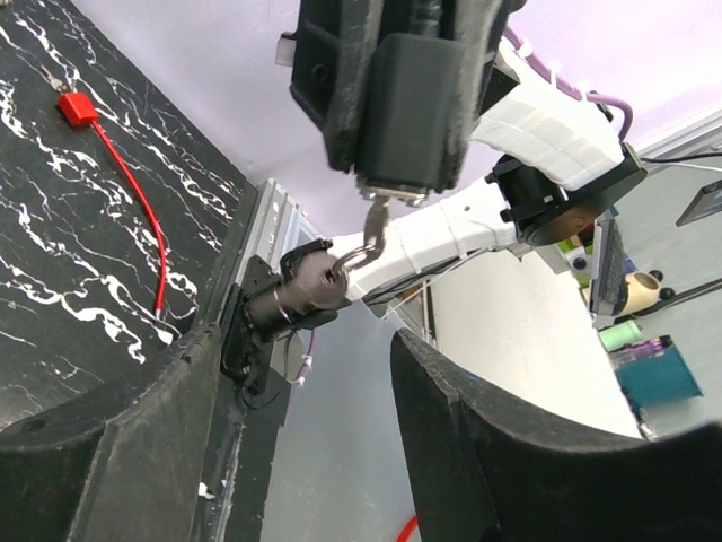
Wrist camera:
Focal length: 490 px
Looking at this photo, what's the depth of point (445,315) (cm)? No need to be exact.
339 centimetres.

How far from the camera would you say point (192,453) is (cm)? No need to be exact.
11 centimetres.

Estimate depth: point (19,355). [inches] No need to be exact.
14 inches.

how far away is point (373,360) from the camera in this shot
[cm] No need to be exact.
86 centimetres.

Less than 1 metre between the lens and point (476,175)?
Yes.

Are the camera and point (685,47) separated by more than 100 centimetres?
No.

